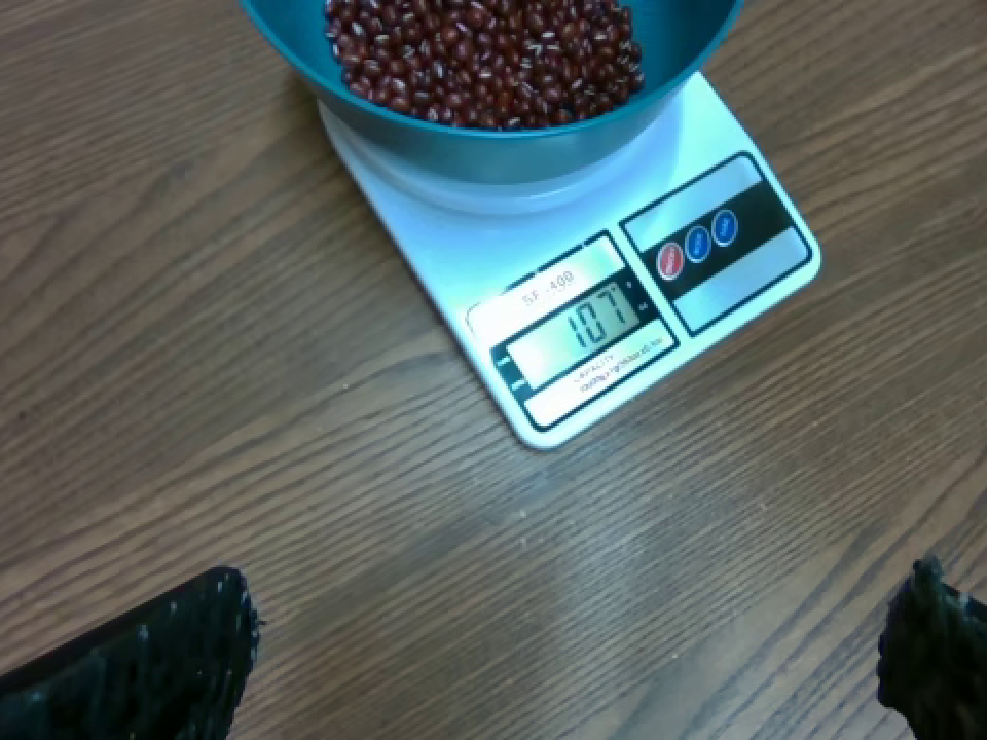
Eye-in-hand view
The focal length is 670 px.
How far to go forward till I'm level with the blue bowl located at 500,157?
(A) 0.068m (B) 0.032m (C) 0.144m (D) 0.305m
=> (C)
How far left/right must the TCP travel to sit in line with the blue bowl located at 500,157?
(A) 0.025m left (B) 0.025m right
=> (A)
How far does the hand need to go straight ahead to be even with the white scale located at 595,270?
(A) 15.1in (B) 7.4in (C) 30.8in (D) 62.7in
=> (B)
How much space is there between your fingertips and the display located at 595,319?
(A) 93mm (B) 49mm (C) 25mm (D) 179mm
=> (D)
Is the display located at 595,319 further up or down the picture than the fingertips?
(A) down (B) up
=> (B)
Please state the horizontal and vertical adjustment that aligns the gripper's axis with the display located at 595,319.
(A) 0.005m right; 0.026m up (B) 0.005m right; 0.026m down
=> (B)
